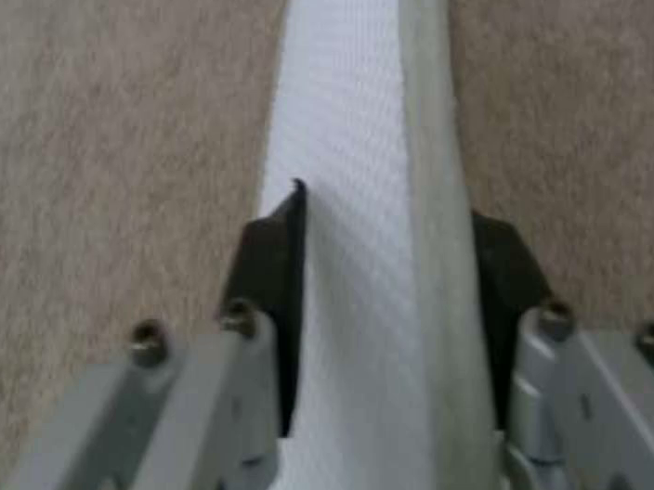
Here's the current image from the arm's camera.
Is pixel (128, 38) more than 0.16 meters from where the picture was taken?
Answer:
yes
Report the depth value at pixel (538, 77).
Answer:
around 0.154 meters
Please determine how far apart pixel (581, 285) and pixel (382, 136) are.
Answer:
around 0.069 meters
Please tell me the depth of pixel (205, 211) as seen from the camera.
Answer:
around 0.213 meters
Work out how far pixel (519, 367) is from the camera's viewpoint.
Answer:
around 0.084 meters
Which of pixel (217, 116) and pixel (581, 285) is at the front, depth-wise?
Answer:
pixel (581, 285)
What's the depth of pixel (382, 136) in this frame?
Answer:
around 0.121 meters
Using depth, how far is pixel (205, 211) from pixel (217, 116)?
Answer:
around 0.037 meters
